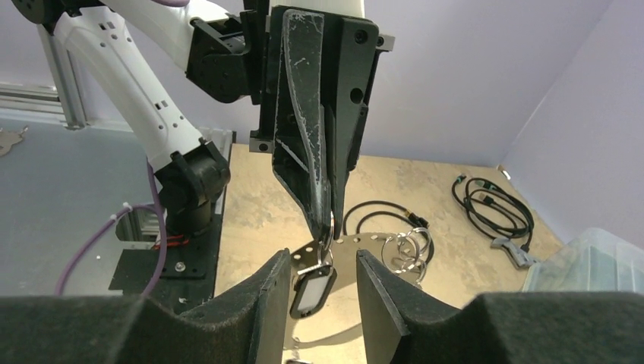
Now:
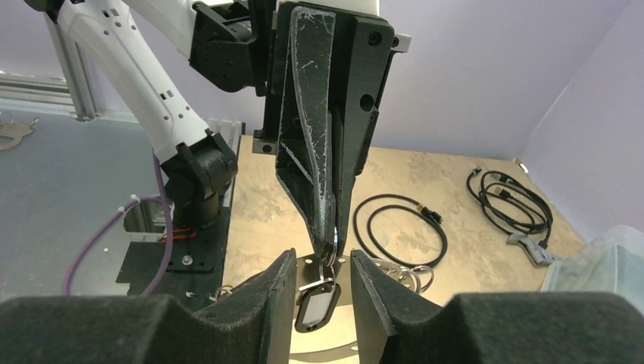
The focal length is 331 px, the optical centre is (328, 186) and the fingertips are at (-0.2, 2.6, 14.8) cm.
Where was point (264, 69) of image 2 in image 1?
[258, 72]
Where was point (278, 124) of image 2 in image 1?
[273, 122]
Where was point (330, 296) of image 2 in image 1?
[326, 280]
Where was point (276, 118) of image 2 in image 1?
[271, 116]
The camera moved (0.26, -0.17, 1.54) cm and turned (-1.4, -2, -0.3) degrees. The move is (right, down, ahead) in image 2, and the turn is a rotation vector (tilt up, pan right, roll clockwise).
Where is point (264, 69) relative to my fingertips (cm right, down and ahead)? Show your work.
In image 1: (258, 72)
Lens distortion: small
Without the rotation = (258, 72) rotated by (1.4, 2, 0.3) degrees = (270, 63)
Shift in x = 270 − 264 = 6 px, too small to triangulate
Depth by eye ≈ 27.7 cm
Right of the camera = (x − centre x) × depth ÷ focal length = (264 − 328) × 27.7 ÷ 331 = -5.4 cm
Down from the camera = (y − centre y) × depth ÷ focal length = (69 − 186) × 27.7 ÷ 331 = -9.8 cm
From the fingertips = (right, down, depth) − fingertips = (-5.4, -9.8, 27.7) − (-0.2, 2.6, 14.8) = (-5.2, -12.4, 12.9) cm
Is that point where the fingertips would close? no
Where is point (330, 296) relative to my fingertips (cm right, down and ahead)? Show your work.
In image 1: (326, 280)
Lens distortion: too large to triangulate
Depth by eye ≈ 17.3 cm
Right of the camera = (x − centre x) × depth ÷ focal length = (330 − 328) × 17.3 ÷ 331 = 0.1 cm
Down from the camera = (y − centre y) × depth ÷ focal length = (296 − 186) × 17.3 ÷ 331 = 5.7 cm
From the fingertips = (right, down, depth) − fingertips = (0.1, 5.7, 17.3) − (-0.2, 2.6, 14.8) = (0.3, 3.1, 2.5) cm
Is that point where the fingertips would close? no
